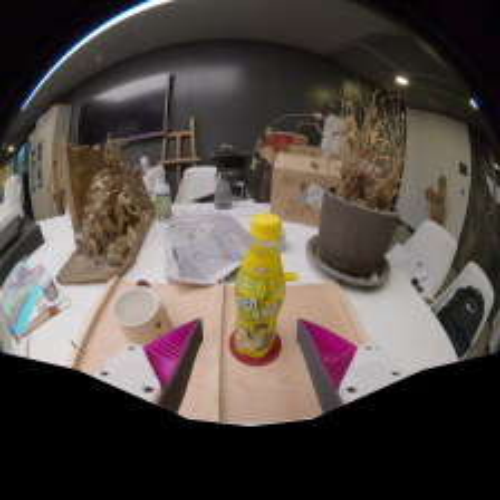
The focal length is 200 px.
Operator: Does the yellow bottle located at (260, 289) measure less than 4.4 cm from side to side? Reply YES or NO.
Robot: NO
